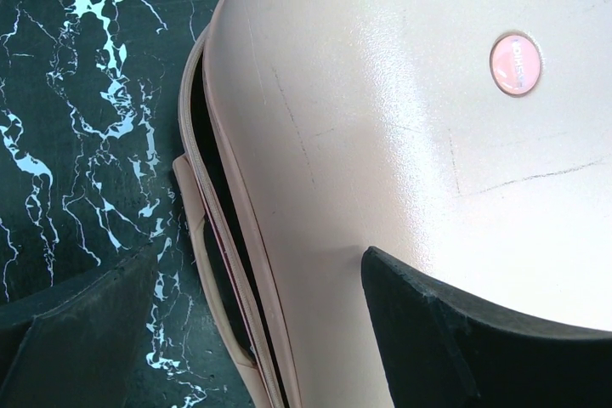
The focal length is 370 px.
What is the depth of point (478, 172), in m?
0.150
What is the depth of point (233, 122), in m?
0.163
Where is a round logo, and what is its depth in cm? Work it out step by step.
Location: (514, 54)
Endpoints: (515, 34), (515, 95)
Size in pixels = 95 − 34 = 61 px
Real size ≈ 2.5 cm
Depth = focal length × real size / size in pixels = 370 × 2.5 / 61 = 15.2 cm
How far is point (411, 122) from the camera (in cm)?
14.5
